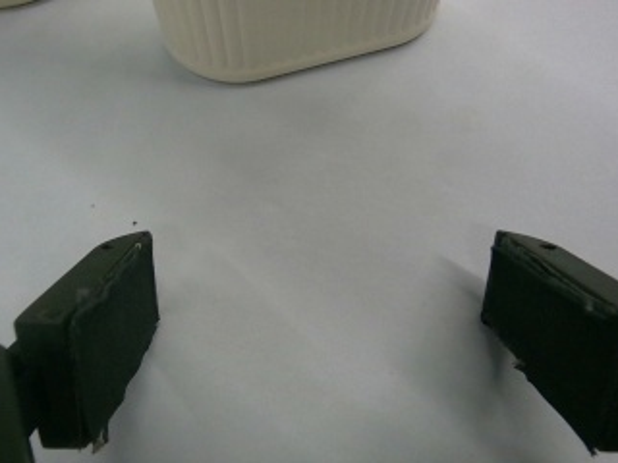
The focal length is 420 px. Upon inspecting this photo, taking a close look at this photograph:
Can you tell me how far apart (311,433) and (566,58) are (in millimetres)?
144

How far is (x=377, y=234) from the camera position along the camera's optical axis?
11.3 centimetres

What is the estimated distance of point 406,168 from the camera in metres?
0.123

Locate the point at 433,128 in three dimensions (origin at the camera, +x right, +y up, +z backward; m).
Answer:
(0.038, 0.032, -0.131)

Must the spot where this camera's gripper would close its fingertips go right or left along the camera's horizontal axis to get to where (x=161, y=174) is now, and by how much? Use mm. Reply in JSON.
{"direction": "left", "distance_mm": 45}

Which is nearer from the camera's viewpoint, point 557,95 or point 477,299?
point 477,299

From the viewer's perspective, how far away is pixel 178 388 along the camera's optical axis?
0.094m

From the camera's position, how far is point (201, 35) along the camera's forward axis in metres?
0.120

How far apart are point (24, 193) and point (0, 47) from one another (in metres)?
0.067

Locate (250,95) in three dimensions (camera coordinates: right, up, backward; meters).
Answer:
(-0.019, 0.044, -0.134)

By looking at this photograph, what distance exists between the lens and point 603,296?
0.066m

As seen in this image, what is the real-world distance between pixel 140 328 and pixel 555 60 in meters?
0.153

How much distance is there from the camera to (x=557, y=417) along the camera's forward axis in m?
0.095

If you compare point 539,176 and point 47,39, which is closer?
point 539,176

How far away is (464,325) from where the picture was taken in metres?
0.103

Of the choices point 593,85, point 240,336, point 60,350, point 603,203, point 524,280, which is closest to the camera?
point 60,350

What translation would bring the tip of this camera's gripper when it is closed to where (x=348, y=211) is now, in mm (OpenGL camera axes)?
(9, 12, -4)

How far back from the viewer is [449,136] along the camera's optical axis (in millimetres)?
129

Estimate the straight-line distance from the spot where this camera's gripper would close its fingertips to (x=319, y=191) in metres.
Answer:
0.019

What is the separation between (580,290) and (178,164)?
10.1cm

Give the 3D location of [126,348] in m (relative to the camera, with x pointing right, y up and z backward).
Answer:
(-0.033, -0.021, -0.074)

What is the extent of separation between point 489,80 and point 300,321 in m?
0.101

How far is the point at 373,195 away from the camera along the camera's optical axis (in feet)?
0.390

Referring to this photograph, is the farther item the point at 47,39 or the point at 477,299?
the point at 47,39

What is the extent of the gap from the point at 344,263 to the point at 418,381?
33mm

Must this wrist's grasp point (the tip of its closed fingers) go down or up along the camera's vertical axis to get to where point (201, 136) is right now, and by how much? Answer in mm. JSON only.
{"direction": "up", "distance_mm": 36}

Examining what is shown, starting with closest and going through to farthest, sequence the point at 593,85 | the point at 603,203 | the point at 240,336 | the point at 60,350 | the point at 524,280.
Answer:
the point at 60,350 < the point at 524,280 < the point at 240,336 < the point at 603,203 < the point at 593,85
